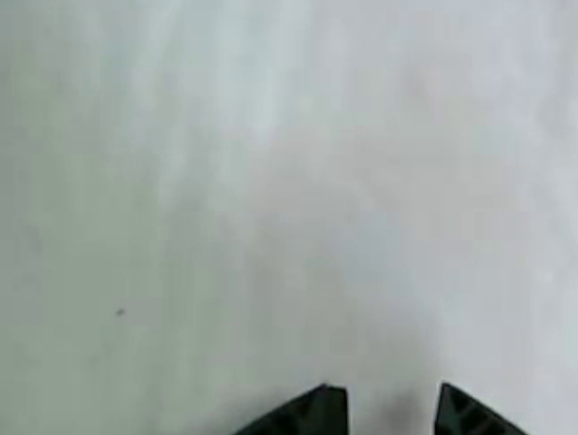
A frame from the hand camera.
Prompt: Is the surface at x=432, y=2 in excess of 30 cm from the lens? Yes or no?
Response: no

Prompt: Is the surface at x=323, y=344 in excess of 19 cm from the lens? Yes or no?
Response: no

Prompt: Is the surface at x=70, y=0 in excess of 7 cm from the lens? Yes or no?
Response: yes

Prompt: Is the surface at x=289, y=396 in excess of 8.7 cm from the lens? Yes or no?
Response: yes

Prompt: Is the surface at x=129, y=122 in excess of 26 cm from the lens? Yes or no?
Response: no

Prompt: Is the surface at x=194, y=90 in excess of 22 cm from the lens? Yes or no?
Response: no

Prompt: What's the distance to the surface at x=521, y=145 from the camera position?
Response: 13.9 cm

Prompt: Distance from the surface at x=129, y=122 to the surface at x=432, y=2?
Response: 5.8 cm

